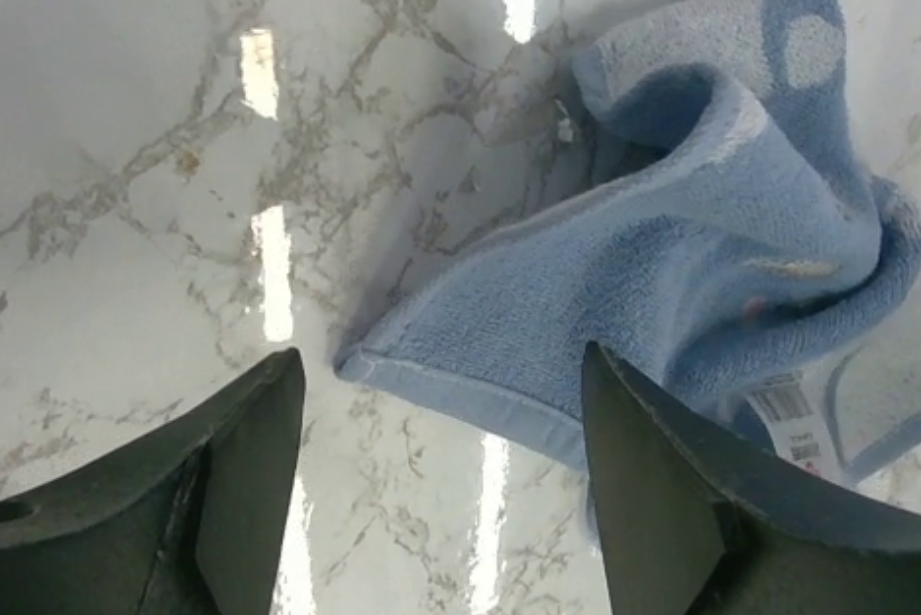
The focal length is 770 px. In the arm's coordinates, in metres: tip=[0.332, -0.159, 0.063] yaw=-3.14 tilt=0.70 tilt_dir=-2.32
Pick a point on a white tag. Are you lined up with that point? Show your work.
White tag: pixel (786, 403)
Spot straight below the gripper: (331, 270)
Error right in the image ≈ 0.151 m
Error up in the image ≈ -0.070 m
Image right, in the arm's axes = (cos(yaw), sin(yaw)) = (cos(-3.14), sin(-3.14)) = (-1.000, -0.002)
Image up, in the arm's axes = (-sin(yaw), cos(yaw)) = (0.002, -1.000)
Move = error right × image right + error up × image up = 0.151 × (-1.000, -0.002) + (-0.070) × (0.002, -1.000) = (-0.151, 0.070) m
New position = tip + move = (0.332, -0.159) + (-0.151, 0.070) = (0.181, -0.089) m
Length of the move = √((-0.151)² + 0.070²) = 0.166 m
Lined up (within 0.02 m)? 0.166 ≥ 0.02, so no
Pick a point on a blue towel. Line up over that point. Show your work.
Blue towel: pixel (739, 260)
Spot straight below the gripper: (331, 270)
Error right in the image ≈ 0.119 m
Error up in the image ≈ -0.011 m
Image right, in the arm's axes = (cos(yaw), sin(yaw)) = (cos(-3.14), sin(-3.14)) = (-1.000, -0.002)
Image up, in the arm's axes = (-sin(yaw), cos(yaw)) = (0.002, -1.000)
Move = error right × image right + error up × image up = 0.119 × (-1.000, -0.002) + (-0.011) × (0.002, -1.000) = (-0.119, 0.011) m
New position = tip + move = (0.332, -0.159) + (-0.119, 0.011) = (0.213, -0.148) m
Length of the move = √((-0.119)² + 0.011²) = 0.120 m
Already lined up (within 0.02 m)? 0.120 ≥ 0.02, so no
